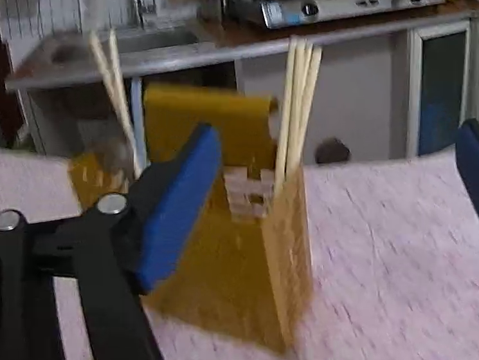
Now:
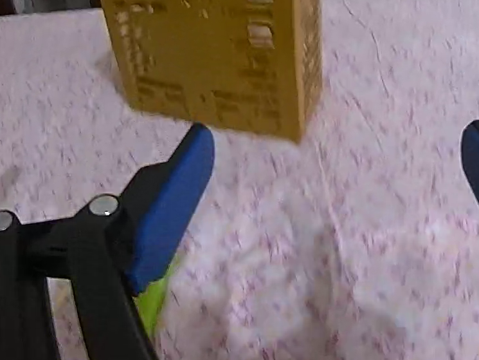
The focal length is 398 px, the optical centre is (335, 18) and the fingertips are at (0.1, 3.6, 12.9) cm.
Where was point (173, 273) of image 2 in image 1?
out of view
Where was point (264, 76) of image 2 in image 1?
[248, 288]
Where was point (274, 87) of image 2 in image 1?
[258, 300]
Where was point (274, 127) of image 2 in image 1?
[259, 340]
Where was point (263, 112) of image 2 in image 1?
[247, 324]
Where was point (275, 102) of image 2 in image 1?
[258, 317]
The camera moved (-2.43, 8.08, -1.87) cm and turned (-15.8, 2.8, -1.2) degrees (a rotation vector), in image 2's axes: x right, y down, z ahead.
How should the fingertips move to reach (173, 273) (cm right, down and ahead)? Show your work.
Match in image 1: out of view, so can't triangulate
Depth ≈ 16.7 cm
Right of the camera ≈ -8.7 cm
Down from the camera ≈ 13.6 cm
Offset = (right, down, depth) − fingertips = (-8.7, 13.6, 16.7) − (0.1, 3.6, 12.9) = (-8.8, 10.0, 3.8) cm
Between the fingers? no
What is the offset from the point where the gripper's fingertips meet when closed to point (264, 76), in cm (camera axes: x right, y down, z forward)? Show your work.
Match in image 1: (248, 288)
Lens distortion: too large to triangulate
Depth ≈ 25.2 cm
Right of the camera ≈ -4.6 cm
Down from the camera ≈ 3.8 cm
Offset = (right, down, depth) − fingertips = (-4.6, 3.8, 25.2) − (0.1, 3.6, 12.9) = (-4.7, 0.2, 12.3) cm
Between the fingers? no
